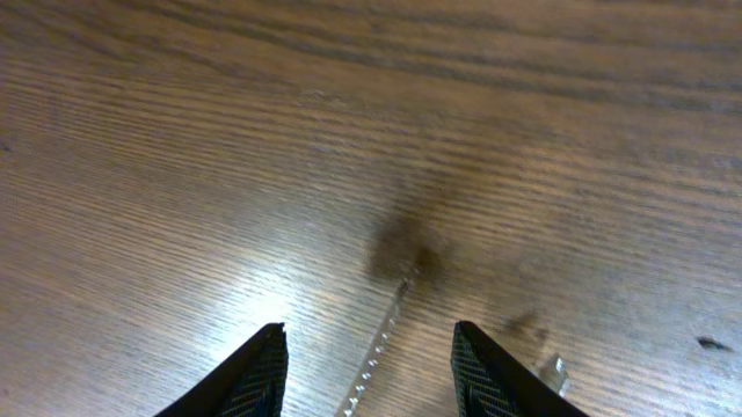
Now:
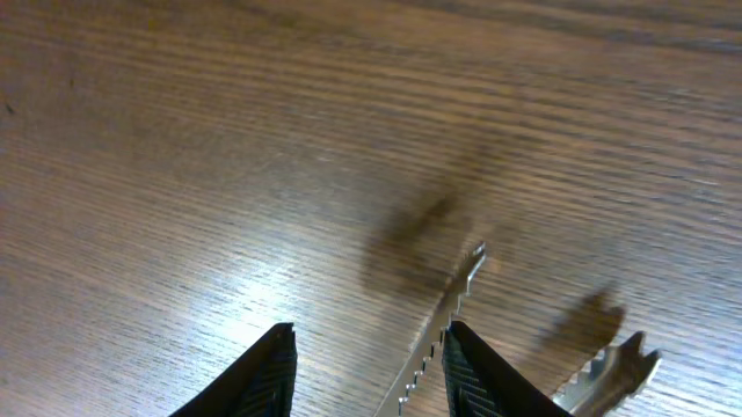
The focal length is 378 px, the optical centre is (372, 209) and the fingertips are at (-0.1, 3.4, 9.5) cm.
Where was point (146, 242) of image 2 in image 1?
[123, 264]
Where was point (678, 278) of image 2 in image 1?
[573, 296]
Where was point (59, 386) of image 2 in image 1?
[53, 396]
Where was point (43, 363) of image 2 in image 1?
[38, 375]
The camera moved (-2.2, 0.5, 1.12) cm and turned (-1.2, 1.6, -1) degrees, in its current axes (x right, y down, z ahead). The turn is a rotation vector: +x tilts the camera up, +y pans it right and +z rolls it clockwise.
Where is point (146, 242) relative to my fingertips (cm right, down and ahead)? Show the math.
Same point in image 1: (123, 264)
Lens distortion: small
Corrected for the turn = (123, 264) rotated by (1.2, -1.6, 1) degrees = (107, 252)
Shift in x = 107 − 146 = -39 px
Pixels from centre = 107 − 372 = -265 px
Depth = (focal length × move right − pixels from centre × move ahead) / shift = (378 × (-2.2) − (-265) × 1.12) / (-39) = (-831.6 − (-296.8)) / (-39) = -534.8 / (-39) = 13.7 cm
Right of the camera = (x − centre x) × depth / focal length = (146 − 372) × 13.7 / 378 = -8.2 cm
Down from the camera = (y − centre y) × depth / focal length = (242 − 209) × 13.7 / 378 = 1.2 cm
Offset = (right, down, depth) − fingertips = (-8.2, 1.2, 13.7) − (-0.1, 3.4, 9.5) = (-8.1, -2.2, 4.2) cm
Between the fingers? no
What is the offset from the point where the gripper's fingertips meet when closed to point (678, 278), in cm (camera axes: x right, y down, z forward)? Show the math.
Same point in image 1: (573, 296)
Lens distortion: small
Corrected for the turn = (573, 296) rotated by (1.2, -1.6, 1) degrees = (557, 290)
Shift in x = 557 − 678 = -121 px
Pixels from centre = 557 − 372 = 185 px
Depth = (focal length × move right − pixels from centre × move ahead) / shift = (378 × (-2.2) − 185 × 1.12) / (-121) = (-831.6 − 207.2) / (-121) = -1038.8 / (-121) = 8.6 cm
Right of the camera = (x − centre x) × depth / focal length = (678 − 372) × 8.6 / 378 = 7.0 cm
Down from the camera = (y − centre y) × depth / focal length = (278 − 209) × 8.6 / 378 = 1.6 cm
Offset = (right, down, depth) − fingertips = (7.0, 1.6, 8.6) − (-0.1, 3.4, 9.5) = (7.1, -1.8, -0.9) cm
Between the fingers? no
